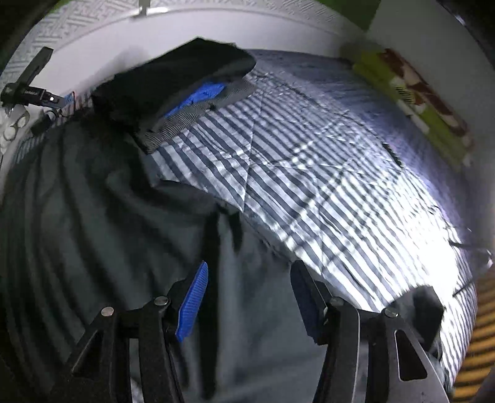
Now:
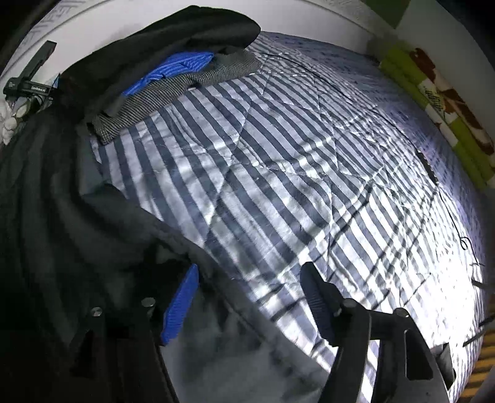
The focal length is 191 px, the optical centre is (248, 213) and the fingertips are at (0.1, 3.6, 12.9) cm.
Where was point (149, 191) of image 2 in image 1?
[200, 183]
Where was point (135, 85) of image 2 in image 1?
[174, 109]
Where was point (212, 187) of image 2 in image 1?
[241, 178]
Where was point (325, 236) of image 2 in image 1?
[315, 204]
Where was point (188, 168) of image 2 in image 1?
[223, 168]
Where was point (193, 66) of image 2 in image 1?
[211, 94]
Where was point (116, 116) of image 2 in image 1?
[158, 132]
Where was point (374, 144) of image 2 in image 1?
[344, 142]
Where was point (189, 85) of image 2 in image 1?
[207, 108]
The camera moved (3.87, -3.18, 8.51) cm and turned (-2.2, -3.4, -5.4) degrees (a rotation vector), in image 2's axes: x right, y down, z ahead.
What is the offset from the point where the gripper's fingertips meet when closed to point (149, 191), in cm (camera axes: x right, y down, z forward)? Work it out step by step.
In image 1: (200, 183)
Lens distortion: too large to triangulate
Estimated depth ≈ 13.9 cm
Right of the camera ≈ -8.0 cm
Down from the camera ≈ -1.8 cm
From the fingertips = (right, down, depth) − fingertips = (-8.0, -1.8, 13.9) − (0.1, 3.6, 12.9) = (-8.1, -5.4, 1.0) cm
Between the fingers? no
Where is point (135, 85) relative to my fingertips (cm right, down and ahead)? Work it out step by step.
In image 1: (174, 109)
Lens distortion: too large to triangulate
Estimated depth ≈ 13.9 cm
Right of the camera ≈ -11.8 cm
Down from the camera ≈ -13.4 cm
From the fingertips = (right, down, depth) − fingertips = (-11.8, -13.4, 13.9) − (0.1, 3.6, 12.9) = (-11.9, -17.0, 1.0) cm
Between the fingers? no
